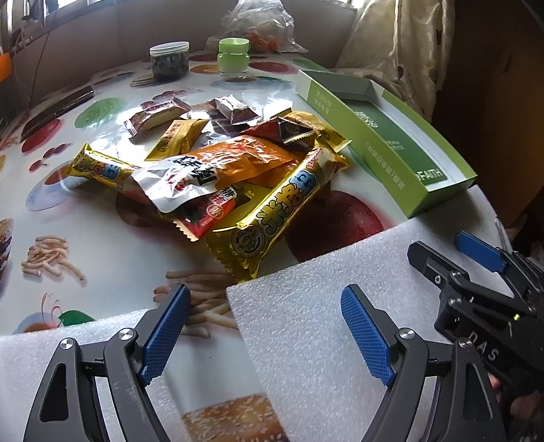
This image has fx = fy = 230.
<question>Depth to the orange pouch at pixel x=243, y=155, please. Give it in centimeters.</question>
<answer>16.8</answer>
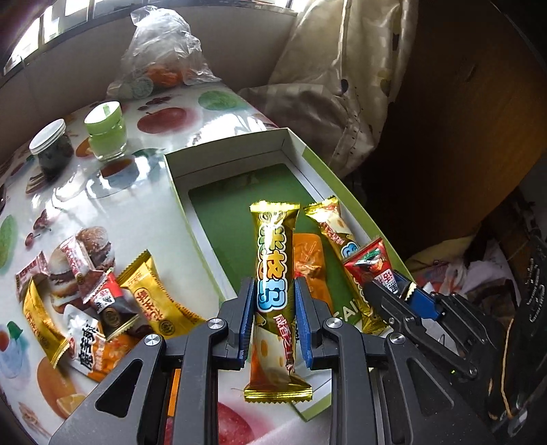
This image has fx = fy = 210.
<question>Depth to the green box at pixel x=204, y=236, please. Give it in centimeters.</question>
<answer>17.7</answer>
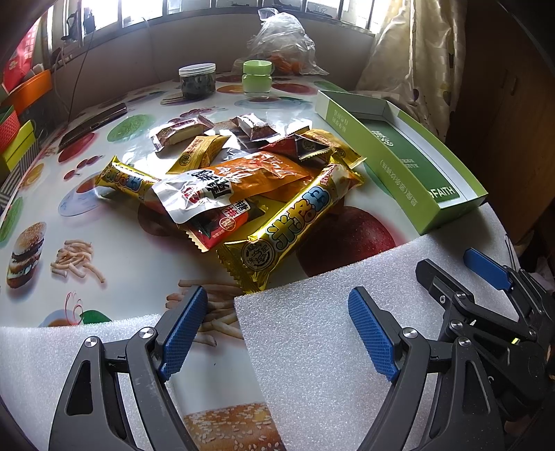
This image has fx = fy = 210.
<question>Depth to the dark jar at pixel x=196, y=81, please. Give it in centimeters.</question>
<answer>29.4</answer>
